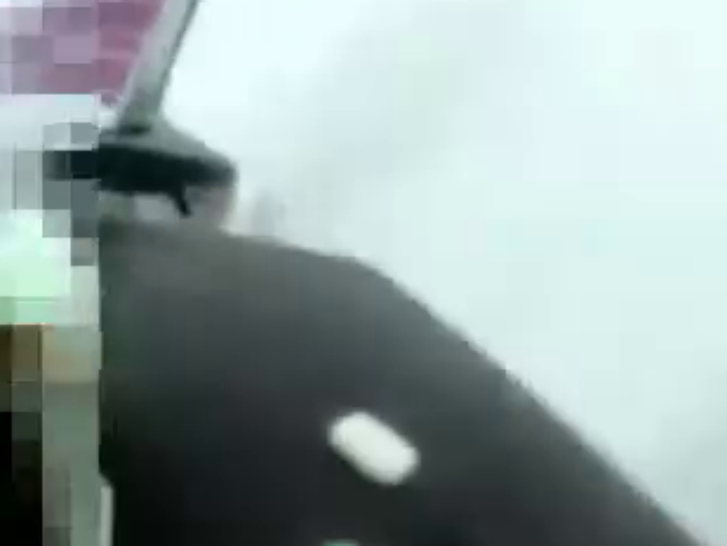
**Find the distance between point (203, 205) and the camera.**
54.2 inches or so.

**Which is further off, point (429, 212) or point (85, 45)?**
Point (429, 212) is further.

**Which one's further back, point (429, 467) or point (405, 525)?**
Point (429, 467) is further away.

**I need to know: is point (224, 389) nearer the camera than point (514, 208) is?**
yes

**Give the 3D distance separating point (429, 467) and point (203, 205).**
The distance is about 47.0 inches.

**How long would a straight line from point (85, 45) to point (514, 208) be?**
Roughly 25.5 inches in a straight line.

